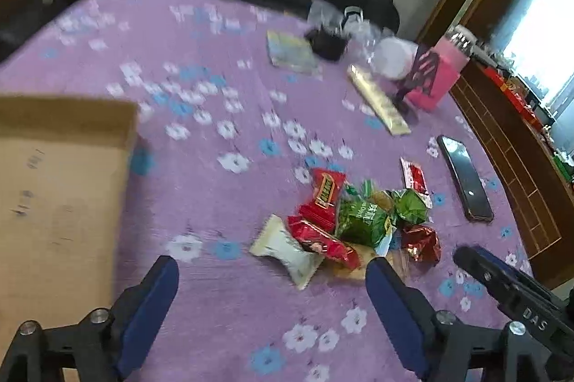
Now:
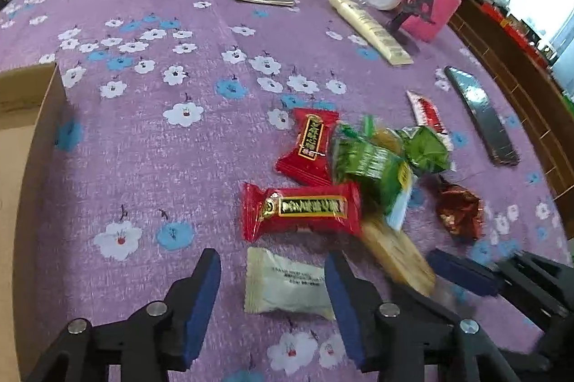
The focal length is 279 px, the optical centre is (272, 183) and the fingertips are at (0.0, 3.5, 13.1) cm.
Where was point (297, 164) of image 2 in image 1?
[314, 210]
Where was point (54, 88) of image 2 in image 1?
[133, 124]
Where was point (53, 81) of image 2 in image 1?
[133, 118]
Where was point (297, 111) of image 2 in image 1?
[316, 170]
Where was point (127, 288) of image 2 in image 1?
[193, 282]
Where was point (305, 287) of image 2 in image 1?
[314, 293]
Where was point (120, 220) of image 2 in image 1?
[186, 234]
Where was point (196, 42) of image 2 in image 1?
[242, 102]
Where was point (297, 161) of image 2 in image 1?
[314, 208]
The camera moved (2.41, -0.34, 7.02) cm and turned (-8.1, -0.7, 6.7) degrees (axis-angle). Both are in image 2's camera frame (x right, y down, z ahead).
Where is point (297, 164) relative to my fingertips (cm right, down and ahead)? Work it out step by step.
In image 1: (314, 210)
Lens distortion: small
Corrected for the turn = (314, 210) rotated by (8.1, 0.7, -6.7) degrees = (318, 165)
Disparity in x = 318 - 297 = 21 px
Pixels from centre = 318 - 272 = 46 px
Depth = (focal length × move right - pixels from centre × move ahead) / disparity = (279 × 2.41 - 46 × 7.02) / 21 = (672.39 - 322.92) / 21 = 349.47 / 21 = 16.6 cm
Right of the camera = (x - centre x) × depth / focal length = (297 - 272) × 16.6 / 279 = 1.5 cm
Down from the camera = (y - centre y) × depth / focal length = (164 - 183) × 16.6 / 279 = -1.1 cm
From the fingertips = (right, down, depth) - fingertips = (1.5, -1.1, 16.6) - (0.0, 3.5, 13.1) = (1.5, -4.6, 3.5) cm
Between the fingers? no
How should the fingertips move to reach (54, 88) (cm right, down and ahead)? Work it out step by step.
In image 1: (133, 124)
Lens distortion: too large to triangulate
Estimated depth ≈ 13.0 cm
Right of the camera ≈ -14.1 cm
Down from the camera ≈ -6.1 cm
From the fingertips = (right, down, depth) - fingertips = (-14.1, -6.1, 13.0) - (0.0, 3.5, 13.1) = (-14.1, -9.6, -0.1) cm
Between the fingers? no
